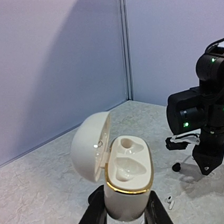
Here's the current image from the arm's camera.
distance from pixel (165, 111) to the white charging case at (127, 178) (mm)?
~745 millimeters
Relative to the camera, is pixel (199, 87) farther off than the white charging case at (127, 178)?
yes
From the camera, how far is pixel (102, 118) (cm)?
~9.4 centimeters
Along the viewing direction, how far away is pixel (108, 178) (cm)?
~7.5 centimeters
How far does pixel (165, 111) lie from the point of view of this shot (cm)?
~78.4 centimeters
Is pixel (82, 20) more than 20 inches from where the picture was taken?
yes
